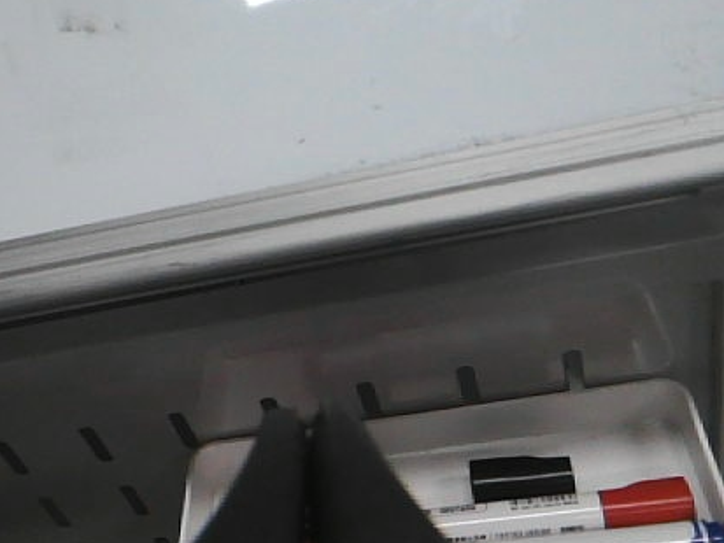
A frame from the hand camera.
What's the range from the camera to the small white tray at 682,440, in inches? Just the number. 13.1
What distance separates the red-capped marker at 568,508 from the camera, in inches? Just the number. 12.8
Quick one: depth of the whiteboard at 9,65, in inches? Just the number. 9.7
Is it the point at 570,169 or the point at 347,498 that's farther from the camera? point at 570,169
